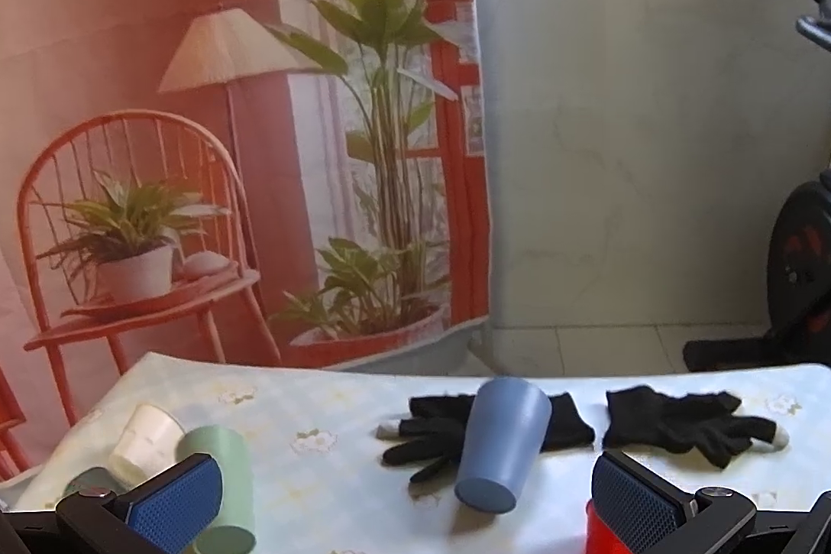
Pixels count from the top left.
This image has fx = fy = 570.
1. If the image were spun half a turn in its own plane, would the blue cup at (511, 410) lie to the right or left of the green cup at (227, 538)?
left
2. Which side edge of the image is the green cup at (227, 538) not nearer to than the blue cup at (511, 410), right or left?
right
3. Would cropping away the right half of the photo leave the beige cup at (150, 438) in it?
yes
